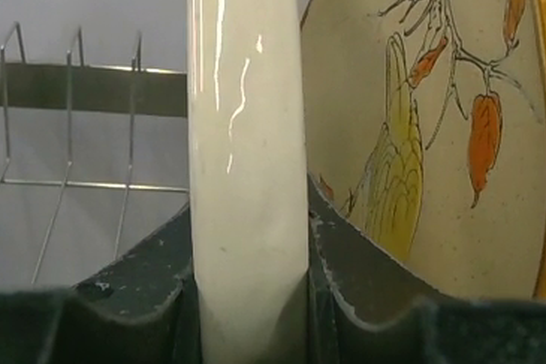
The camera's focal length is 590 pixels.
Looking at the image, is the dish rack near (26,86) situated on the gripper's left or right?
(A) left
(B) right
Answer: (A) left
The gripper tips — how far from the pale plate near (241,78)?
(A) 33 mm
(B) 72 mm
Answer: (B) 72 mm
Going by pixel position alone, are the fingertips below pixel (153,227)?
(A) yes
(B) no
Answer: (B) no
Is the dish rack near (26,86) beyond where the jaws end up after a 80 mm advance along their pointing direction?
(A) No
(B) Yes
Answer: (B) Yes
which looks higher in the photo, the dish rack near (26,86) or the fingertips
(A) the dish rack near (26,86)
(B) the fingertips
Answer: (A) the dish rack near (26,86)
